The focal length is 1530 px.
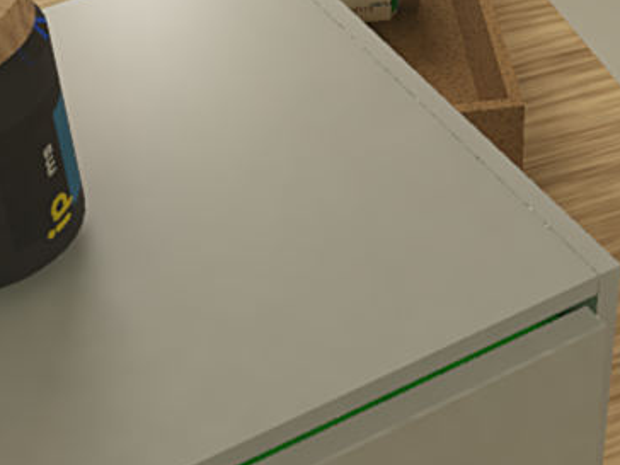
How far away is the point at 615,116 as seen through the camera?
0.919 meters

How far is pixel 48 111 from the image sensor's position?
0.508 meters

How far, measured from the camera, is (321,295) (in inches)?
20.61

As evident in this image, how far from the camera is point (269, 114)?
0.599 metres

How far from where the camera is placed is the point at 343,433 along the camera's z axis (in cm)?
49.2

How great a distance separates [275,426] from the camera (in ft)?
1.581

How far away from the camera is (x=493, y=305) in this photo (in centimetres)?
51.4

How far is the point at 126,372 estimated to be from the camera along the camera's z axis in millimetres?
503

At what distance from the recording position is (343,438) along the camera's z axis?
0.491 meters
